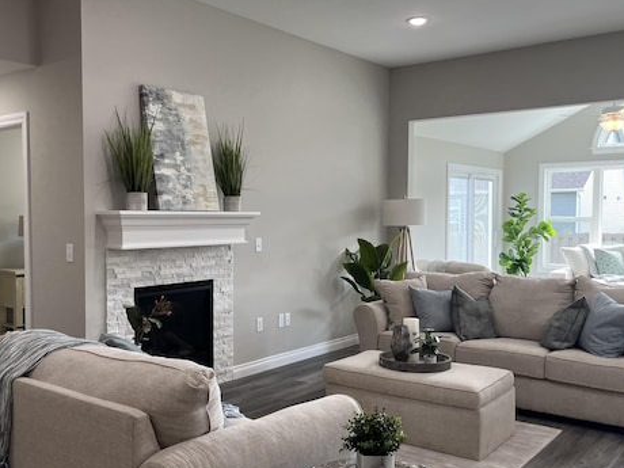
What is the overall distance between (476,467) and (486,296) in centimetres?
183

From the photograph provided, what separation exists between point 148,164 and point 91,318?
109cm

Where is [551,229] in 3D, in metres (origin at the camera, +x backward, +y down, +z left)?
(-10.83, -0.06, -3.80)

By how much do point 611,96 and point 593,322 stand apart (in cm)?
262

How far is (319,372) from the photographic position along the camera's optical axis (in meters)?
5.77

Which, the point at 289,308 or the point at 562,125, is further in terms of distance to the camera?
the point at 562,125

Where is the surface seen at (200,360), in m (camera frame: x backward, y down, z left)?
(-5.13, 0.99, 0.88)

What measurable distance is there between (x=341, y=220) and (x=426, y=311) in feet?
6.13

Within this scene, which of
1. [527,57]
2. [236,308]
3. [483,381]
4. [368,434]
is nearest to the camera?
[368,434]

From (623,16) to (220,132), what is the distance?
11.4ft

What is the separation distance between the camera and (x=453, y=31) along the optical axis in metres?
6.06

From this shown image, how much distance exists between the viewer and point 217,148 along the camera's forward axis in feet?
17.2

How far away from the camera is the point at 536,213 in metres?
11.3

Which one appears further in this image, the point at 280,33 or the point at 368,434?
the point at 280,33

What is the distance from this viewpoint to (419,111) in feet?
24.0

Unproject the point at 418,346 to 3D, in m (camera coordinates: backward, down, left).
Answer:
(-4.24, 0.71, -0.67)

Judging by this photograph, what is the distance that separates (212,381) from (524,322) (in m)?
3.43

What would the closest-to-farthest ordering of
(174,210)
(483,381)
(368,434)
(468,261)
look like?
(368,434) < (483,381) < (174,210) < (468,261)

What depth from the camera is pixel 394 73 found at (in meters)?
7.48

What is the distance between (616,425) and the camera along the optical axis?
425cm

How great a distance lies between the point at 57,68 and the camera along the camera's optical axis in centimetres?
441

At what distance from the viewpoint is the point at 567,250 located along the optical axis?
981 centimetres

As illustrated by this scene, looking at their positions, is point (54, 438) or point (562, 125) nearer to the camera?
point (54, 438)
